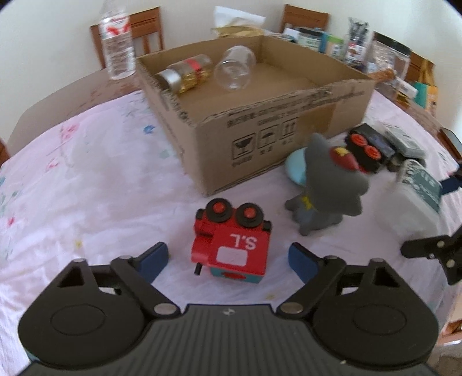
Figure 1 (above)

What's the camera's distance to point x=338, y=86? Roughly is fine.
I'd estimate 167 millimetres.
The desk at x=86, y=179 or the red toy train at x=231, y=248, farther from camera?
the desk
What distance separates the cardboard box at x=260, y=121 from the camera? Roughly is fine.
Somewhere near 151 millimetres.
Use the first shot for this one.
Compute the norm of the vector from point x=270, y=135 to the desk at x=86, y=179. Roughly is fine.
Approximately 189 millimetres.
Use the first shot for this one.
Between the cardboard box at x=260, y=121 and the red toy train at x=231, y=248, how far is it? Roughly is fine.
Around 92 millimetres, point to point.
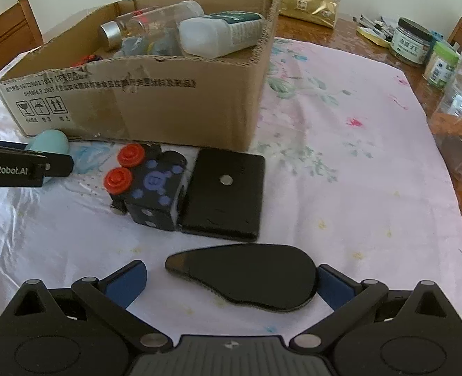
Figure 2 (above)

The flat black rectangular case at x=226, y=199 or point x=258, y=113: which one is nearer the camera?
Pretty sure it's the flat black rectangular case at x=226, y=199.
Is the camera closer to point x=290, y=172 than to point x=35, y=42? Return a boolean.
True
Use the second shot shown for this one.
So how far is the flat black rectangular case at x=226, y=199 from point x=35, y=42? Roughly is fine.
That's roughly 672 millimetres.
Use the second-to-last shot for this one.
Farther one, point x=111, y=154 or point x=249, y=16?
The farther one is point x=249, y=16.
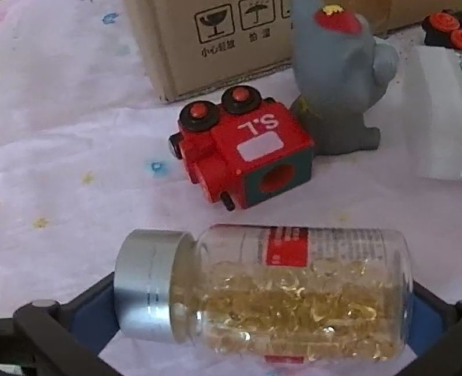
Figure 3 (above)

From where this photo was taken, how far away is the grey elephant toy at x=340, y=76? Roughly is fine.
Looks like 157 millimetres.
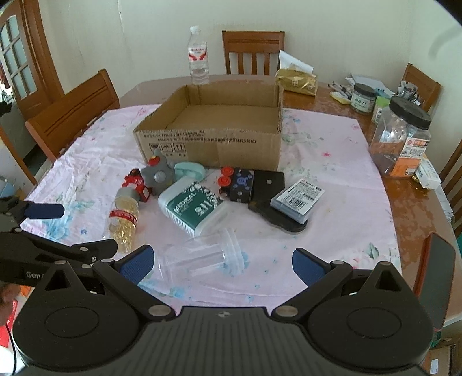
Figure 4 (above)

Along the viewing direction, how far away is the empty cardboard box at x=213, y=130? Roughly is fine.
Its depth is about 310 millimetres.
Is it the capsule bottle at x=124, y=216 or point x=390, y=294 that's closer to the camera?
Should be point x=390, y=294.
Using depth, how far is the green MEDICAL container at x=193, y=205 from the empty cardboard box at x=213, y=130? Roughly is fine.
120 millimetres
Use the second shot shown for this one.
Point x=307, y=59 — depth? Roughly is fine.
Depth: 303 millimetres.
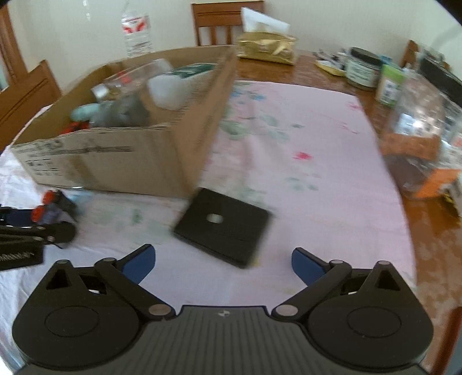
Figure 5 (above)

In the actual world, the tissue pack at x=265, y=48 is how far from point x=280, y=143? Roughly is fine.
About 302 millimetres.
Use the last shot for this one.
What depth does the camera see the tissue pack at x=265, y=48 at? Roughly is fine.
I'd say 373 millimetres.
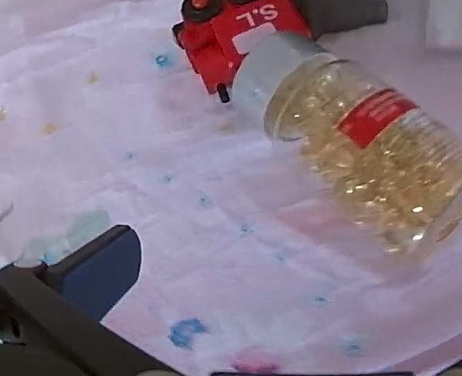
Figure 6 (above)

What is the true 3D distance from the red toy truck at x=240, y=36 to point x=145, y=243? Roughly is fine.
approx 92 millimetres
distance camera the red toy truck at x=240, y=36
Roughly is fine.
It's about 204 millimetres away.
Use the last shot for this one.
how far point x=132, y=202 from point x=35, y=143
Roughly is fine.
My estimate is 65 millimetres.
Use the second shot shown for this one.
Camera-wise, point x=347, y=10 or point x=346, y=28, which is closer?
Point x=346, y=28, by the look of it.
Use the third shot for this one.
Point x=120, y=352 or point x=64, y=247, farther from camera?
I'd go with point x=64, y=247.
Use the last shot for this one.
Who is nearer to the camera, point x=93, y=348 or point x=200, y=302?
Looks like point x=93, y=348.
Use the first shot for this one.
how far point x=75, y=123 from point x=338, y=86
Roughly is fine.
My estimate is 360 millimetres.
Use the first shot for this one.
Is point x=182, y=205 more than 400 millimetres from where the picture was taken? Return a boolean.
False
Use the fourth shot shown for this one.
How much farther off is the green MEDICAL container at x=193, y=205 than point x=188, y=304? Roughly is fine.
Roughly 46 millimetres farther from the camera.
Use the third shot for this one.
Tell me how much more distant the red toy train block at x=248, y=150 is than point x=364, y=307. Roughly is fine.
My estimate is 61 millimetres.
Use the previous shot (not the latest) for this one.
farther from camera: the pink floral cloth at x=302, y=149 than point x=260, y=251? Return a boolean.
True
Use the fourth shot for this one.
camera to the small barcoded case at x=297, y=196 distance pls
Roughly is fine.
It's about 290 millimetres away.
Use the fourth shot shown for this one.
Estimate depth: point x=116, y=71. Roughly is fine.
Looks like 1361 millimetres.
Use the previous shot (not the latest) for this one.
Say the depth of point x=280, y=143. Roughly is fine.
Somewhere near 226 millimetres.
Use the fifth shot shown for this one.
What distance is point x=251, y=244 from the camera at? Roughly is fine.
153 millimetres or so.
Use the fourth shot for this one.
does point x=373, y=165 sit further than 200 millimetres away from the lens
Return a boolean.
True
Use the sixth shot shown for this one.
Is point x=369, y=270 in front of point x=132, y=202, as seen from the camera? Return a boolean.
True
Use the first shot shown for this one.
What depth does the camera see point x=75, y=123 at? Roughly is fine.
Roughly 264 millimetres from the viewpoint.
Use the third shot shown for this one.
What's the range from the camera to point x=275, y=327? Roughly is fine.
Looks like 120 millimetres.
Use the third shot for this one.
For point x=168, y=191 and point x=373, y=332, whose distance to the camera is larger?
It would be point x=168, y=191.
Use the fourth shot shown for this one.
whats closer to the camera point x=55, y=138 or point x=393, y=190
Point x=393, y=190 is closer.
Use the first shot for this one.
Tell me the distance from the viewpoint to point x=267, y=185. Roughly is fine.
Point x=267, y=185 sits about 192 millimetres away.
